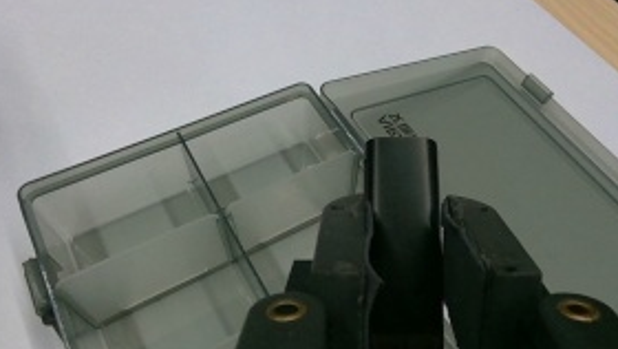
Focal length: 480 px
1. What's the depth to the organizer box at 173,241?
Around 191 mm
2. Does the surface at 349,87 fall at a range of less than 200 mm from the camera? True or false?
False
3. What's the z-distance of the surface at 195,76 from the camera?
Around 298 mm
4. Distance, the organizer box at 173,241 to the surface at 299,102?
Around 92 mm
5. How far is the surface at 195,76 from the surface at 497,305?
Around 261 mm
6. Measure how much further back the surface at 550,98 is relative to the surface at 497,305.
Around 211 mm
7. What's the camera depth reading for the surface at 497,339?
Around 69 mm
